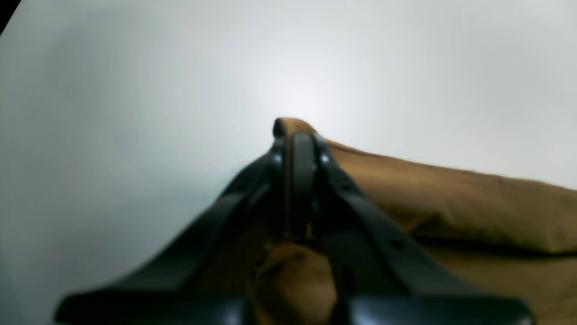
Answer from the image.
I'd like the distance from the camera to the table at (135, 90). Use mm. 204
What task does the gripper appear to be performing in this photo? Grasping and manipulating a brown cloth
Who's farther from the camera here, the spot at pixel (533, 76) or the spot at pixel (160, 192)? spot at pixel (533, 76)
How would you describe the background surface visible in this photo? The background is a plain, smooth, pale grey or whitish surface.
Given the spot at pixel (271, 21) and the spot at pixel (212, 190), return the one farther from the camera. spot at pixel (271, 21)
Along the viewing direction, how far away is the spot at pixel (76, 138) in mm? 190
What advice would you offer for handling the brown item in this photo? Pinch a fold firmly and move it slowly
